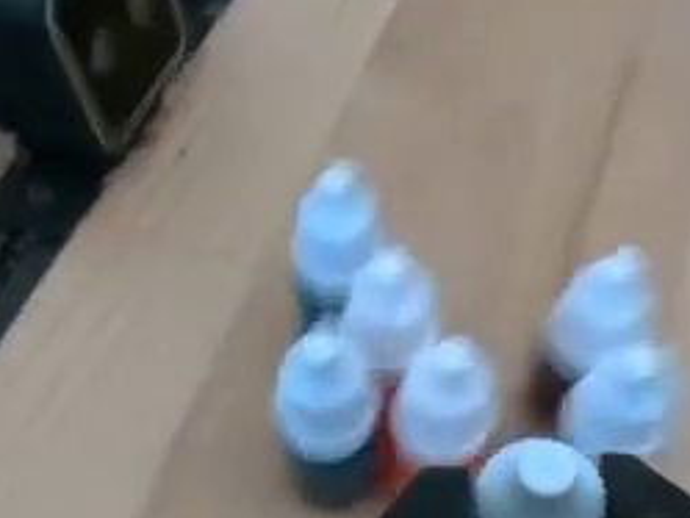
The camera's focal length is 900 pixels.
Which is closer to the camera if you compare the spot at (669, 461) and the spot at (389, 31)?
spot at (669, 461)
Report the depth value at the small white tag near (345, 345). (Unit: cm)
small white tag not found
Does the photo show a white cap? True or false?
true
